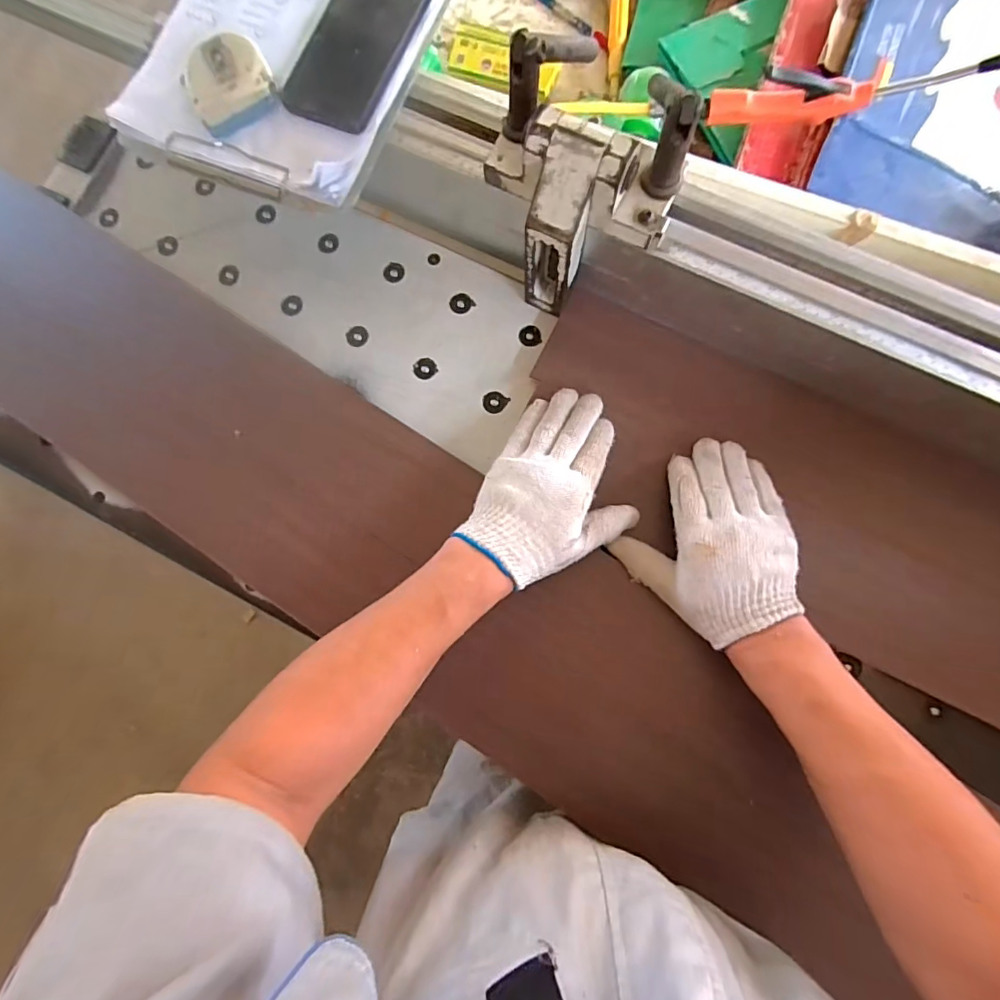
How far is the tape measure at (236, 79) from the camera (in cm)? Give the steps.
Opposite edges: (204, 40), (252, 122)
Real size ≈ 7.8 cm
Size in pixels = √((252 − 204)² + (122 − 40)²) = 95 px
Focal length ≈ 510 px
Depth = focal length × real size / size in pixels = 510 × 7.8 / 95 = 41.9 cm
